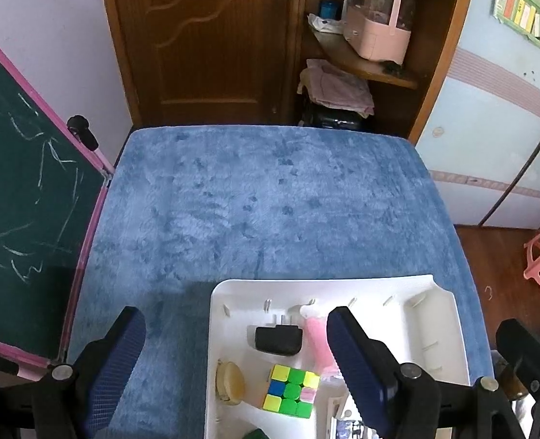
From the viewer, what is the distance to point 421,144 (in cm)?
95.4

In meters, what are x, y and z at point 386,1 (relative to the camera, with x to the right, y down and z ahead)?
(0.382, -0.667, 0.685)

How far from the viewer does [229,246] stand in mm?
436

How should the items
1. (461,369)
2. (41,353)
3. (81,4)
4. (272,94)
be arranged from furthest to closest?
(272,94) → (81,4) → (41,353) → (461,369)

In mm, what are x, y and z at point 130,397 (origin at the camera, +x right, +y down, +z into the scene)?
(-166, 219, 290)

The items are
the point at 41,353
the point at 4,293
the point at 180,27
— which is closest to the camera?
the point at 4,293

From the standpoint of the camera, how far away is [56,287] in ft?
1.49

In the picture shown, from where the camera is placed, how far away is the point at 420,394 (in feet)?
0.21

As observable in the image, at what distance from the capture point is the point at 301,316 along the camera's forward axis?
380 millimetres

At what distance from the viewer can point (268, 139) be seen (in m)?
0.59

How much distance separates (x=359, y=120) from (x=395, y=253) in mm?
839

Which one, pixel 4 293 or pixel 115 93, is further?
pixel 115 93

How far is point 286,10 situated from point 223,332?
4.220ft

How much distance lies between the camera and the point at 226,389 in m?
0.28

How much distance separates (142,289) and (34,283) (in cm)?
24.4

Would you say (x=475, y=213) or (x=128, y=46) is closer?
(x=128, y=46)

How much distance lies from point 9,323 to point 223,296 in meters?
0.38

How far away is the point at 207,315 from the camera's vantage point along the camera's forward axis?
0.37 metres

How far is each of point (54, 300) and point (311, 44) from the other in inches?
53.91

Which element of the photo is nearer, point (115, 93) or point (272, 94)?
point (115, 93)

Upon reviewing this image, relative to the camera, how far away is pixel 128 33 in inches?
42.91

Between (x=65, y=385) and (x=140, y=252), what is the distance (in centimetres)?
38.0

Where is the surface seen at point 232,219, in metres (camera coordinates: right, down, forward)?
(-0.058, 0.001, 0.464)
